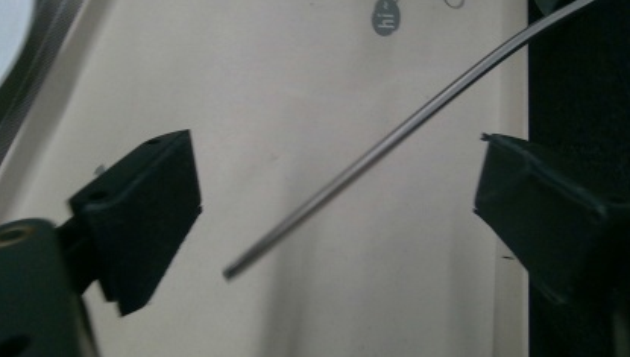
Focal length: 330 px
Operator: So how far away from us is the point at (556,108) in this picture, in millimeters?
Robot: The point at (556,108) sits about 205 millimeters away.
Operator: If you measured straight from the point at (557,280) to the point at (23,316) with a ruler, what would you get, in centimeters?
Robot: I get 9.6 centimeters.
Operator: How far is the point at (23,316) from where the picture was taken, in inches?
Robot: Approximately 1.9 inches.
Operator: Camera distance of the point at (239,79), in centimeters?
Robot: 19.8 centimeters, roughly.
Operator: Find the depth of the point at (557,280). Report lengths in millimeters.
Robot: Maybe 68 millimeters.
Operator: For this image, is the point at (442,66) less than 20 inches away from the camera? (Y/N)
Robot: Y.
